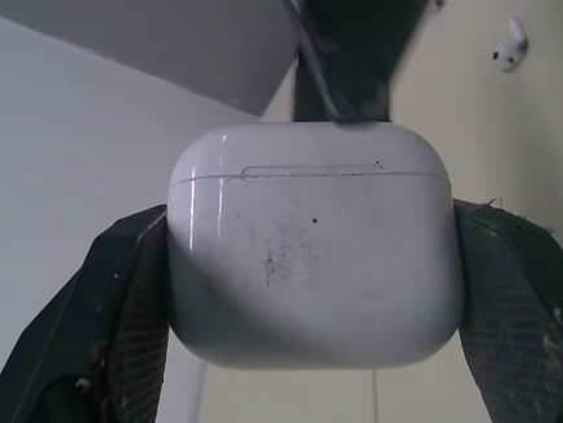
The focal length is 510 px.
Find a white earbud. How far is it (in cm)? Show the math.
Location: (510, 50)
Edge pixels: (501, 68), (523, 27)
Apparent span = √((523 - 501)² + (68 - 27)²) = 47 px
Actual span ≈ 2.5 cm
Depth = focal length · actual span / apparent span = 510 · 2.5 / 47 = 27.1 cm
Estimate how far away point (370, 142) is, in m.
0.090
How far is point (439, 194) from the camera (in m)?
0.089
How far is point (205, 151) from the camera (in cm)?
9.0
